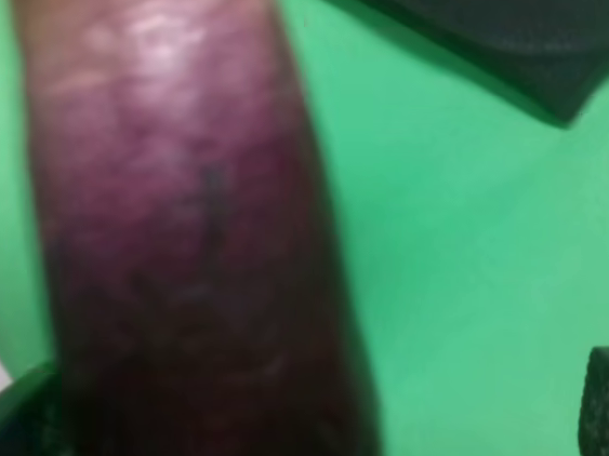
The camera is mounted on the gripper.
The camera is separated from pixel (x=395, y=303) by 12.0 in.
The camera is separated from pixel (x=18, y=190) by 11.6 in.
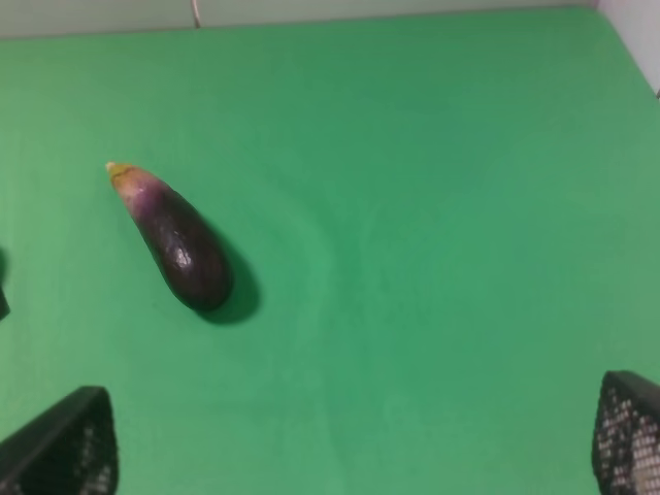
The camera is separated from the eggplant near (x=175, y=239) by 16.1 in.
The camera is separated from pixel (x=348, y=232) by 18.7 in.
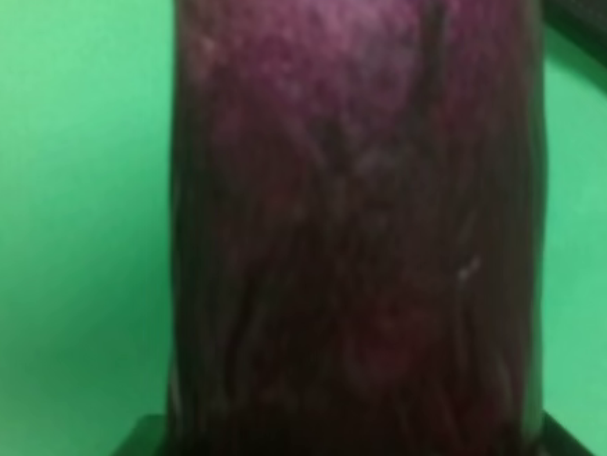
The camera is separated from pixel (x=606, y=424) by 12.0 in.
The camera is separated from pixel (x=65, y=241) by 11.7 in.
